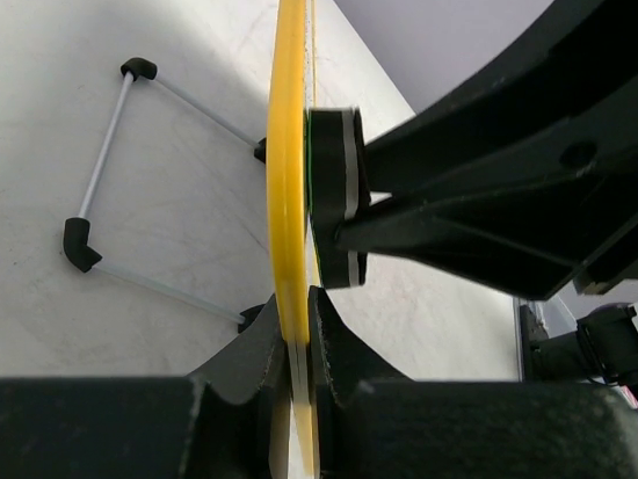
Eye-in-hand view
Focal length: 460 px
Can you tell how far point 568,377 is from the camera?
about 561 millimetres

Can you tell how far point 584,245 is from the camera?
about 143 millimetres

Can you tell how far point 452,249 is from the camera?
about 163 millimetres

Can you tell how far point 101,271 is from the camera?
about 216 millimetres

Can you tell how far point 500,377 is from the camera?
about 516 millimetres

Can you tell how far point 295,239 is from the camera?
about 75 millimetres

